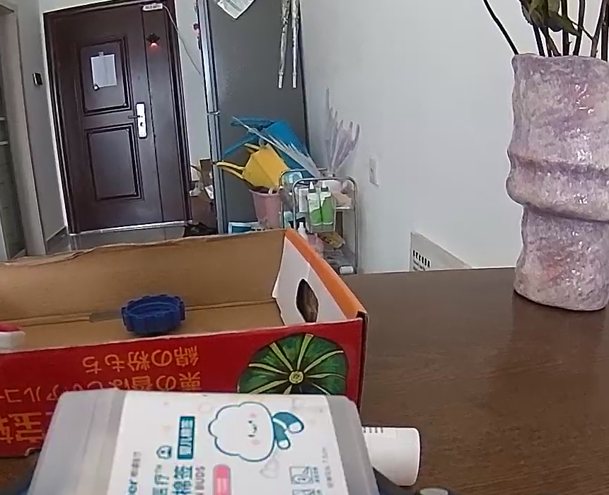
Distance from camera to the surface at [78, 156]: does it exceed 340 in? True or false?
False.
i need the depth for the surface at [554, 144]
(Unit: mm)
446 mm.
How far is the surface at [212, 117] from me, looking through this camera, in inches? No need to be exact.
116 in.
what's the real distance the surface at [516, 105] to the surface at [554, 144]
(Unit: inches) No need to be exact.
3 in.
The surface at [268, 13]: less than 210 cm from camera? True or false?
False.
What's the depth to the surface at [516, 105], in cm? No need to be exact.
49 cm.
